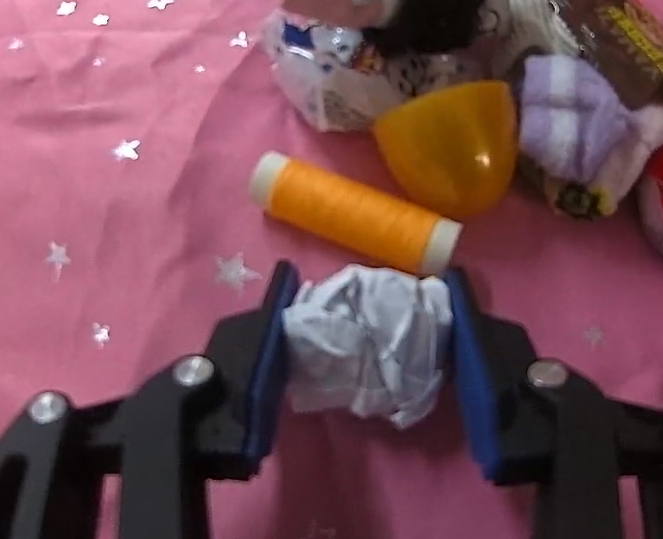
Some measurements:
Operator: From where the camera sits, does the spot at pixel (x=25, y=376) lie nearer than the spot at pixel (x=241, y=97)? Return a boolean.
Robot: true
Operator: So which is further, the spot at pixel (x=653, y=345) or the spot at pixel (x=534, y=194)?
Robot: the spot at pixel (x=534, y=194)
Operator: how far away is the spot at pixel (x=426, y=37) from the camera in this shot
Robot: 12.0 centimeters
